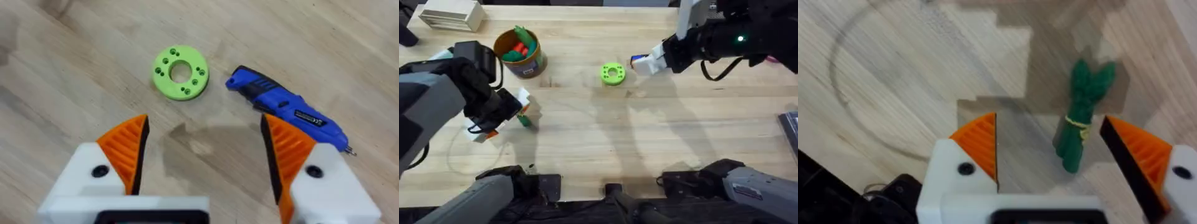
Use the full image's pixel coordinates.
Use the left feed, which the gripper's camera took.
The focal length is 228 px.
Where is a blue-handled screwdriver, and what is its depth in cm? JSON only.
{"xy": [286, 111], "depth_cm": 33.7}
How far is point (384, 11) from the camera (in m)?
0.397
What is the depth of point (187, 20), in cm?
39.0
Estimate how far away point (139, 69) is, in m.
0.380
